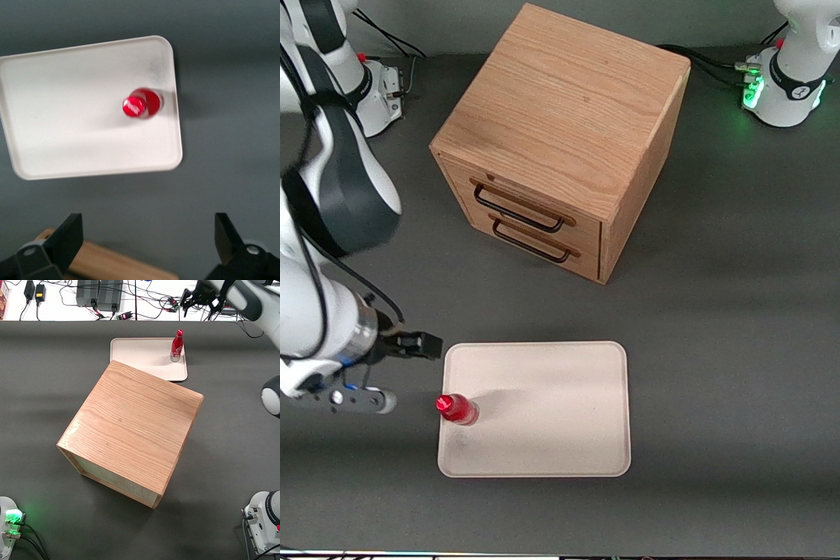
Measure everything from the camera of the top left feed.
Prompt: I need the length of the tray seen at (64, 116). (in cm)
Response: 38.6

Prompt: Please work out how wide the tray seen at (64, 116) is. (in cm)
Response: 27.1

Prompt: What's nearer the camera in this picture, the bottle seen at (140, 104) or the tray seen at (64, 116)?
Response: bottle

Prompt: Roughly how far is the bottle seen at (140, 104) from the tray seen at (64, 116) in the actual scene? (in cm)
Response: 26.9

